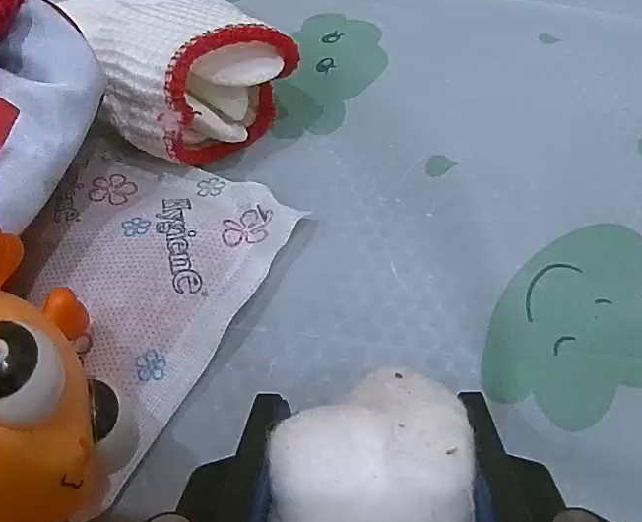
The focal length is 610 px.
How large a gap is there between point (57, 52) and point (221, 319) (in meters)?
0.08

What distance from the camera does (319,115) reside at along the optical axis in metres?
0.19

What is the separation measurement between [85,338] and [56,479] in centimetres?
4.9

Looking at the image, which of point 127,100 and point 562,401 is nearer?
point 562,401

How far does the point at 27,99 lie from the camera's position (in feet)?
0.44

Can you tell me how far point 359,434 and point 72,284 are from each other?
0.290 ft

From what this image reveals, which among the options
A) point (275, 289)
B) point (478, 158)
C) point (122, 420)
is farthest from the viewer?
point (478, 158)

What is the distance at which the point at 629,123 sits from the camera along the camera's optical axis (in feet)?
0.59

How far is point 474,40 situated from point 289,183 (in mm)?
100

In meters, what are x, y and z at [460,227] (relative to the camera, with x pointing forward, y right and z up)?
(0.156, 0.036, 0.009)

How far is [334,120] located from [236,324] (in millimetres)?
79

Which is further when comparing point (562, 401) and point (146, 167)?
point (146, 167)

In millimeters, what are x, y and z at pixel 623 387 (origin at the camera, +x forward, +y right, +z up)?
(122, 68, -29)

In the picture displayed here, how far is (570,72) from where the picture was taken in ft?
0.65

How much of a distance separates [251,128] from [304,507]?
0.12m

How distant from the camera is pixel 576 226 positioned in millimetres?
153

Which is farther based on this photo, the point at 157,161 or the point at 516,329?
the point at 157,161

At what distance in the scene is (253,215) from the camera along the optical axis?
0.513ft

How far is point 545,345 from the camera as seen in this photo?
132 mm

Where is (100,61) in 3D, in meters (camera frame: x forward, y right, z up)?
(0.162, -0.065, 0.057)

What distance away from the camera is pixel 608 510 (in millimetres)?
105

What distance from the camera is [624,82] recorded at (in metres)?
0.19

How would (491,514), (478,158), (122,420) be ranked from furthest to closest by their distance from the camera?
(478,158)
(122,420)
(491,514)
